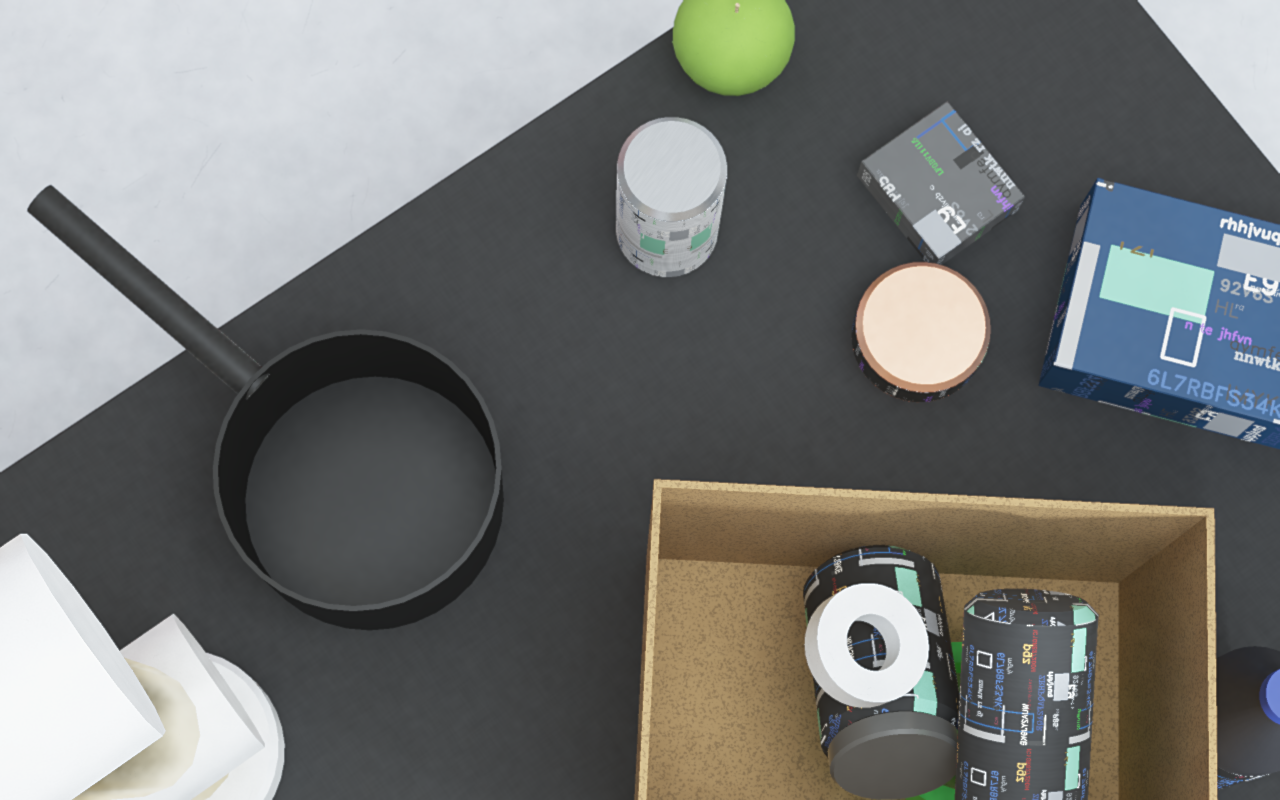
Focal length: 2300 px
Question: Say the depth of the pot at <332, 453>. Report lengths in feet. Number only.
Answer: 4.8

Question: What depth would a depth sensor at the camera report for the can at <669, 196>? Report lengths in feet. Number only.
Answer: 4.5

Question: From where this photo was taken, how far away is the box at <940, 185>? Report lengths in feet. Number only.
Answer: 4.8

